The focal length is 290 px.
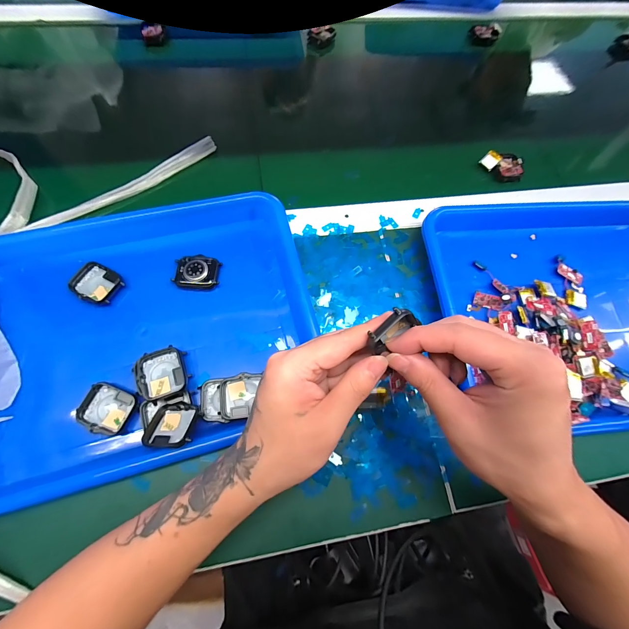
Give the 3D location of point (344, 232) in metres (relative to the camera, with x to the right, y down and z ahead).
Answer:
(0.035, -0.099, 0.351)

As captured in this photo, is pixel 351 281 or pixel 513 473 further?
pixel 351 281

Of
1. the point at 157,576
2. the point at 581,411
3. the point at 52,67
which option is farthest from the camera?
the point at 52,67

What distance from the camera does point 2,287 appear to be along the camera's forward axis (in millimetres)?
300

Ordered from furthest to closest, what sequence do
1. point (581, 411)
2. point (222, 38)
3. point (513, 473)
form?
point (222, 38), point (581, 411), point (513, 473)

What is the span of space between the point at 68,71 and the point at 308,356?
84.9cm

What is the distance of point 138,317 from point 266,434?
20.3cm

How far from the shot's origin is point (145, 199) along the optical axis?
35.8 centimetres

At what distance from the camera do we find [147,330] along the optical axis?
0.962 feet

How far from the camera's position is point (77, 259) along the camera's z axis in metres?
0.310

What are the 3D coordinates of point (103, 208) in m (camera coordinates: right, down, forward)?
(-0.245, -0.123, 0.336)

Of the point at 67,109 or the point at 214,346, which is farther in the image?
the point at 67,109

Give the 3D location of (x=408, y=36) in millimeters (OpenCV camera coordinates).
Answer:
(184, -546, 570)

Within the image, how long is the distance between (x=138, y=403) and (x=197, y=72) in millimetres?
2612

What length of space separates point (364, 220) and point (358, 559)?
15.88 inches

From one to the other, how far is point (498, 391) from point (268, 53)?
26.48 inches

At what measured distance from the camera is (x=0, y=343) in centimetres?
26.3

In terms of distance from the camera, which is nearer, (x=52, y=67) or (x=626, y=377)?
(x=626, y=377)

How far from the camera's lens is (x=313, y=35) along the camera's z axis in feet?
1.540

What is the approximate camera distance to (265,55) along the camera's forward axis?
54.0 cm

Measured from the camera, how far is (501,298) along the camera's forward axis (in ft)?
1.031

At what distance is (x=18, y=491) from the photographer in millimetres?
238

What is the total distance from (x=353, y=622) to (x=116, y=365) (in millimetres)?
342
